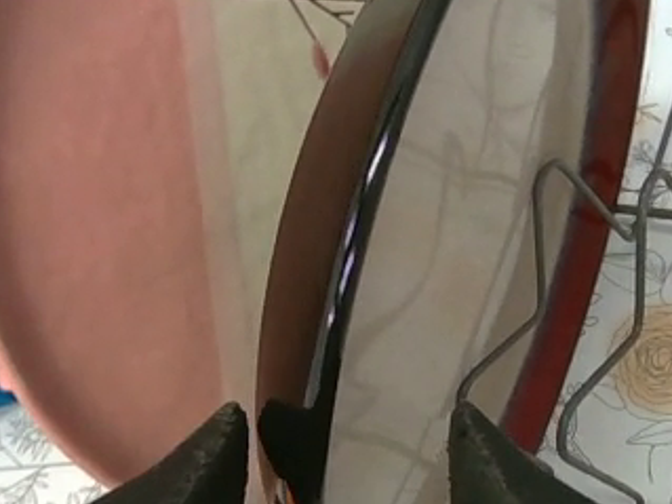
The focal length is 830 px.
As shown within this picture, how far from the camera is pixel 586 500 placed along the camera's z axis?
0.10 meters

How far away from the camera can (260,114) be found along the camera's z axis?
0.715 feet

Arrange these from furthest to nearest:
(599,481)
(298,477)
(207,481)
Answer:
1. (599,481)
2. (298,477)
3. (207,481)

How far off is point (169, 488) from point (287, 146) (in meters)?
0.14

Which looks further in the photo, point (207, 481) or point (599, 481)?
point (599, 481)

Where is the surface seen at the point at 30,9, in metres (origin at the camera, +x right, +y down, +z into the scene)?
(-0.064, -0.050, 0.178)

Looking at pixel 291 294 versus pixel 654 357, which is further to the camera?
pixel 654 357

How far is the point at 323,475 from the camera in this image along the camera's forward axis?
0.12 meters

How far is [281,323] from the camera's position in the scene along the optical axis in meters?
0.13

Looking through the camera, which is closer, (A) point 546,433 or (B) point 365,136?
(B) point 365,136

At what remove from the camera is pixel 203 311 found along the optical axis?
208 mm

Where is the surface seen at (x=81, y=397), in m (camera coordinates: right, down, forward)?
(-0.057, 0.033, 0.185)

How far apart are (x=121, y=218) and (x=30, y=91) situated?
33 mm

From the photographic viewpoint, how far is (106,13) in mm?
189

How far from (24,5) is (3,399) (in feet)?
0.90

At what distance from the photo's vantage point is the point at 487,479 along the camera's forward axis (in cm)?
10.4

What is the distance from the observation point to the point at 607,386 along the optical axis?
0.28 meters

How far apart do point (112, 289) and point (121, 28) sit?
0.194 ft

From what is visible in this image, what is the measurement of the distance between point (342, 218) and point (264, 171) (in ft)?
0.34

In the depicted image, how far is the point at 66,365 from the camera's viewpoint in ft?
0.60

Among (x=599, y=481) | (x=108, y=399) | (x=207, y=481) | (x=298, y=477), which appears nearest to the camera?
(x=207, y=481)

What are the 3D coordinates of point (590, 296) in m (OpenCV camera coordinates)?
(0.088, 0.015, 0.284)
